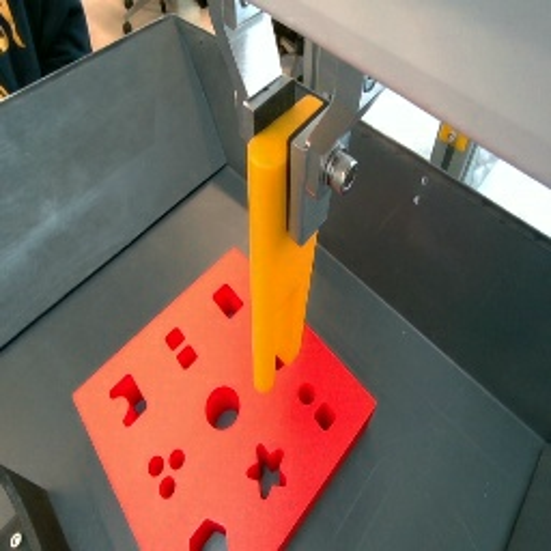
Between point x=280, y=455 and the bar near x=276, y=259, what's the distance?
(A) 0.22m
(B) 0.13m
A
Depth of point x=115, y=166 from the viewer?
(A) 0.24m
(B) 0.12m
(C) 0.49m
C
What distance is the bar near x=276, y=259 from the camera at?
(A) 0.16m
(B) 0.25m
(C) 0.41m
A
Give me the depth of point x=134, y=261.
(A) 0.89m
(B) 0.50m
B
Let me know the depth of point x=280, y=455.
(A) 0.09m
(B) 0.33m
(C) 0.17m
B
